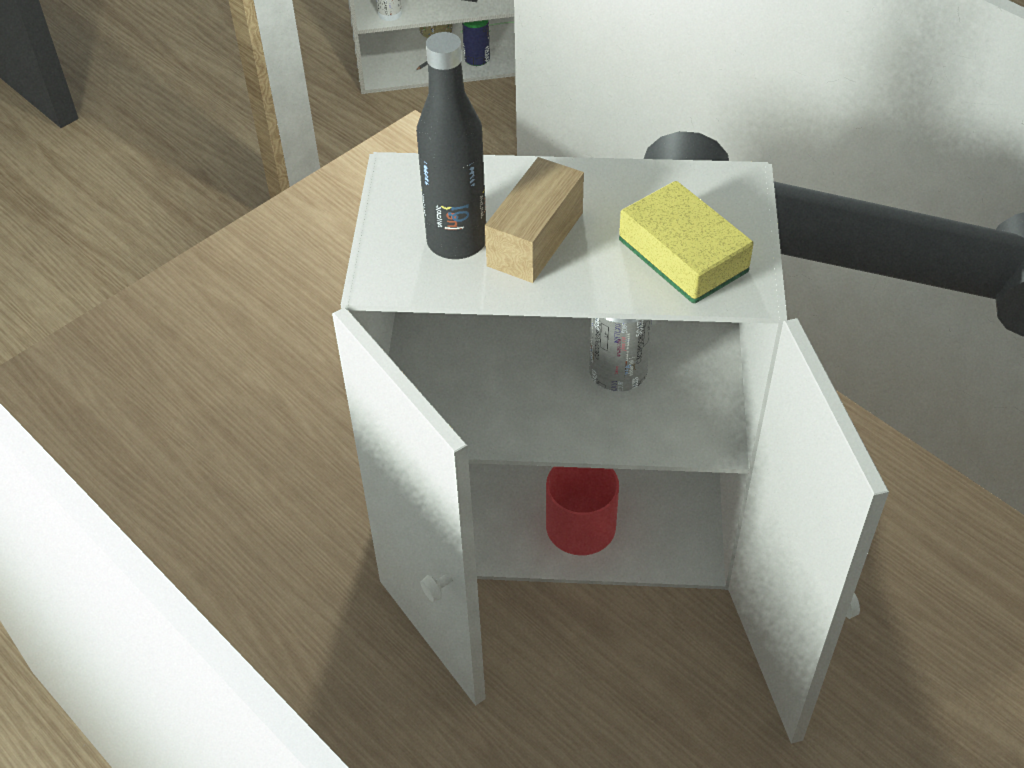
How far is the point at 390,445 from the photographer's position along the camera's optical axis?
4.283 ft

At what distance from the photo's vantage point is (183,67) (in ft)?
11.20

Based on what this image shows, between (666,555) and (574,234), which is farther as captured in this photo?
(666,555)

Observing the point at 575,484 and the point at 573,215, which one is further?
the point at 575,484

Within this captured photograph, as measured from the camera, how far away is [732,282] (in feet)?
4.18

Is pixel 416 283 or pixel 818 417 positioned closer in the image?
pixel 818 417

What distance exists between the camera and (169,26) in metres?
3.53

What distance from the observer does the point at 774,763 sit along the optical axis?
1.47 meters

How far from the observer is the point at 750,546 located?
148.7 centimetres

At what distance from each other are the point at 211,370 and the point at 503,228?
741mm

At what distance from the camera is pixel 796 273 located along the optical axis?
2.12 metres

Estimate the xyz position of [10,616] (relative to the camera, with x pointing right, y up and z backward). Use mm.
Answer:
(-744, -345, -1981)

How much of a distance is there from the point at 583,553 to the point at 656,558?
0.294ft

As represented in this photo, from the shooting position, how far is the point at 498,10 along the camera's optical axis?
3.23 meters

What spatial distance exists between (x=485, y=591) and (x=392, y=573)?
0.13 metres

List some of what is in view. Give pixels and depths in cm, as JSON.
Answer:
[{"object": "bottle", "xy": [450, 156], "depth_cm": 120.0}, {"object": "block", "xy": [534, 219], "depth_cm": 125.5}]

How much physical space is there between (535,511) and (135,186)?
5.963ft

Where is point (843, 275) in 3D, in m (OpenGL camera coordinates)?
(0.507, 0.166, -2.040)
